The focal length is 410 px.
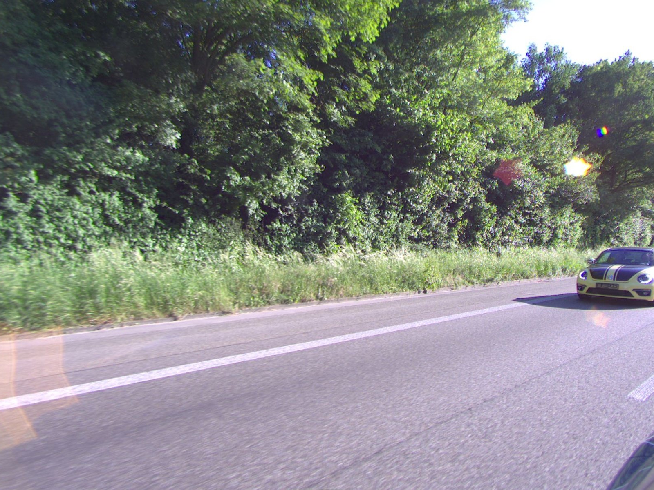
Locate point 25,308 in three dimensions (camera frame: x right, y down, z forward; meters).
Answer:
(-4.79, 0.97, 6.49)

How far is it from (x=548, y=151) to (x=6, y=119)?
30381mm

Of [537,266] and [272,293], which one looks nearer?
[272,293]

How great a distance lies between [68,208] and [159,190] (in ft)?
8.38

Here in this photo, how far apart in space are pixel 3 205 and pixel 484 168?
2204 cm

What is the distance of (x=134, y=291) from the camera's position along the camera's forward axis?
7464 millimetres

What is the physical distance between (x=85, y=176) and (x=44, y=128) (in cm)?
148

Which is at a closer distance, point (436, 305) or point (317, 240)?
point (436, 305)

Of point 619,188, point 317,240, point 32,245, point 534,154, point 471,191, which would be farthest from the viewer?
point 619,188

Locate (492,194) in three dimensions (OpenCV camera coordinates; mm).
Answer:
(9321, -2738, 22733)

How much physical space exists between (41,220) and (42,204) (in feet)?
1.79

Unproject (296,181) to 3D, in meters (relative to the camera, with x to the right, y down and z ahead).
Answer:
(-0.99, -2.01, 13.29)

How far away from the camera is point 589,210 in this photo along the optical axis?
31001 millimetres

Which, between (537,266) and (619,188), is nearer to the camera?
(537,266)

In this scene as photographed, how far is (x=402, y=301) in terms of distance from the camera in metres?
10.2

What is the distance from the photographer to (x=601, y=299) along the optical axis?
1101 centimetres

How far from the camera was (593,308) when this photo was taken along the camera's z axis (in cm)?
922

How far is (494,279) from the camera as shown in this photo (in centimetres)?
1542

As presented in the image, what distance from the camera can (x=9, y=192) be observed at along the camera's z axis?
984 cm

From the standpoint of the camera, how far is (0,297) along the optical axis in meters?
6.34

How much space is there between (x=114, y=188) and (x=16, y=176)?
2.36m

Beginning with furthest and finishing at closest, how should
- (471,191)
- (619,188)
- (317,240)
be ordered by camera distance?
1. (619,188)
2. (471,191)
3. (317,240)

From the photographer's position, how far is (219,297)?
8.42 meters
